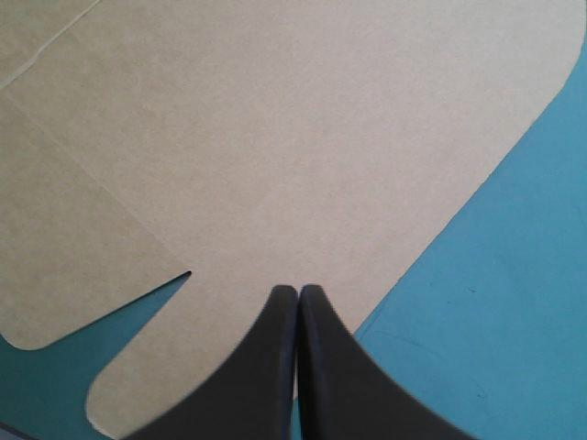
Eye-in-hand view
Q: Of point <422, 324> and point <124, 418>, which sits deeper in the scene?
A: point <422, 324>
Q: how far is point <332, 122> from point <366, 145> in real life
A: 3.0 centimetres
Q: i need the depth for point <332, 122>
A: 33.1 centimetres
Q: From where this photo was taken, how far away is point <340, 82>?
A: 34.3 centimetres
Q: Point <234, 118> is how far from the camera?
A: 32.2 centimetres
Q: How far off is point <393, 236> from whoever took this picture?
A: 30.8 centimetres
Q: the depth at point <366, 145>?
A: 32.8 centimetres
Q: how far point <393, 236> from point <234, 118>
A: 13.8 centimetres
